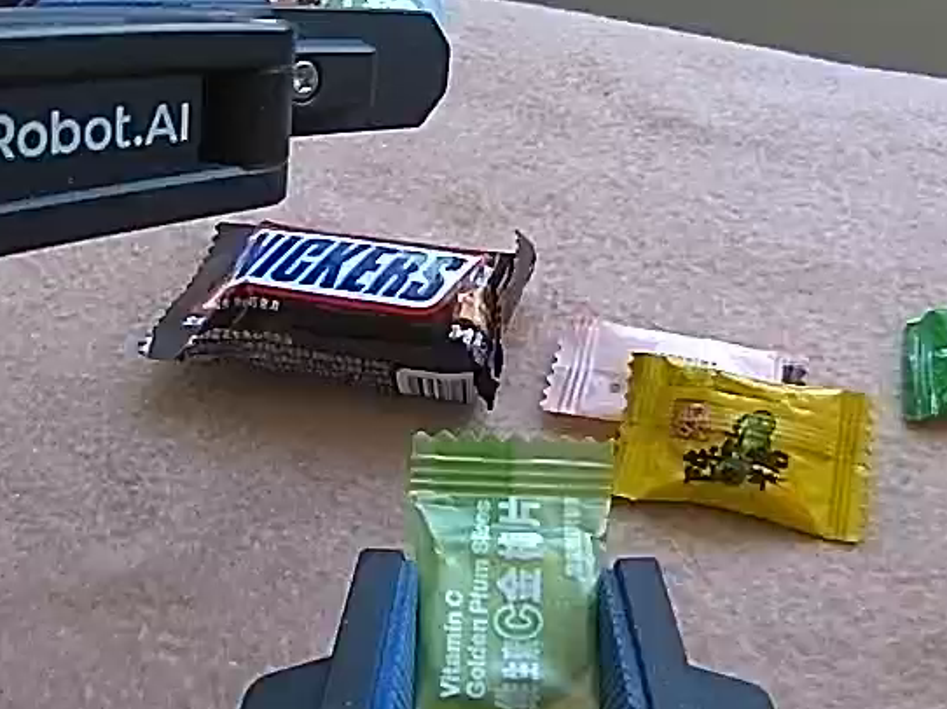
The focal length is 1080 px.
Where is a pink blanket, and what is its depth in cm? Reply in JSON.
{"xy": [837, 189], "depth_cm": 23.6}
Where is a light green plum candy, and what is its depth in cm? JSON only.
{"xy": [505, 610], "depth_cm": 11.6}
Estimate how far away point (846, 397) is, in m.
0.190
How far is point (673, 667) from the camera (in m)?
0.096
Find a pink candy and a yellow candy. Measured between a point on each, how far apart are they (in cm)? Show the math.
Pink candy: at (591, 364), depth ≈ 20.9 cm
Yellow candy: at (743, 444), depth ≈ 18.6 cm
Gap across the image ≈ 2.8 cm
Depth gap = 20.9 - 18.6 = 2.3 cm
Total distance = sqrt(gap across the image^2 + depth gap^2) = sqrt(2.8^2 + 2.3^2) = 3.6 cm
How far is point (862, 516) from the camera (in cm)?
18.4
